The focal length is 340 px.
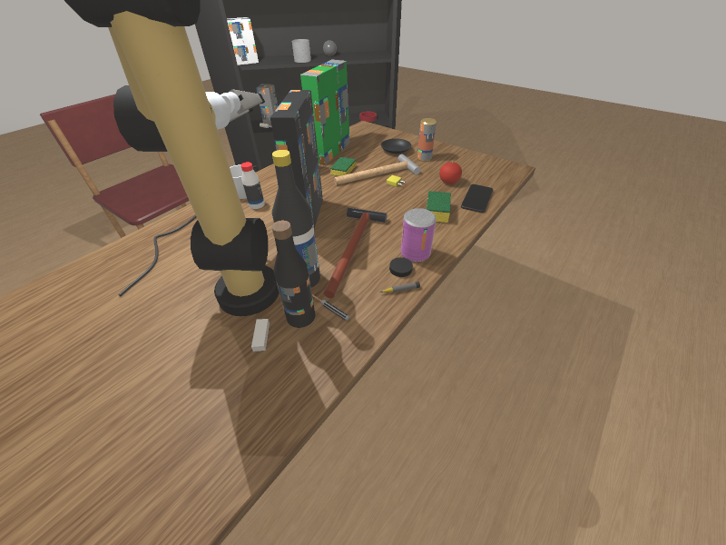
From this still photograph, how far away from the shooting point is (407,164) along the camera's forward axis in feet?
3.80

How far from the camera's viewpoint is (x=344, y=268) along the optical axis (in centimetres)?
78.6

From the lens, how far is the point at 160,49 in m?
0.40

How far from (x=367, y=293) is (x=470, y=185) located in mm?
559

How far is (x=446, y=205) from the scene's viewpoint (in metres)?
0.94

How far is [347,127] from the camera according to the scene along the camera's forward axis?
1279mm

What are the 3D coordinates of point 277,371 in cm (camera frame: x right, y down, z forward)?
(-15.6, 18.1, 61.9)

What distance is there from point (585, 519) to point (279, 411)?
1.15 m

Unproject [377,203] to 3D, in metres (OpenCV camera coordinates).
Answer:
(0.045, -0.209, 1.023)

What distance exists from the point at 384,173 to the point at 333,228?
0.33 m

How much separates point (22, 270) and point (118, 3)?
2.40 meters

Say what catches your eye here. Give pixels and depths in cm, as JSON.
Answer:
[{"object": "sponge", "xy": [439, 205], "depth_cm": 93.8}, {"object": "can", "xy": [426, 139], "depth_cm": 115.8}, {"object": "box", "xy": [328, 107], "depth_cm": 112.2}]

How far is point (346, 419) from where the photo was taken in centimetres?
134.0

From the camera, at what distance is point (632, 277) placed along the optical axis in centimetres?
188.5

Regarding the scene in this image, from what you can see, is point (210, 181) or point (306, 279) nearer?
point (210, 181)

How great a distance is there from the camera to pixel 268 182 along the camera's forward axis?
1.12 m

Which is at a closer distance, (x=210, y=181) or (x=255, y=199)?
(x=210, y=181)

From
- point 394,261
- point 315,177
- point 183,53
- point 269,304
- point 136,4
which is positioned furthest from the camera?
point 315,177
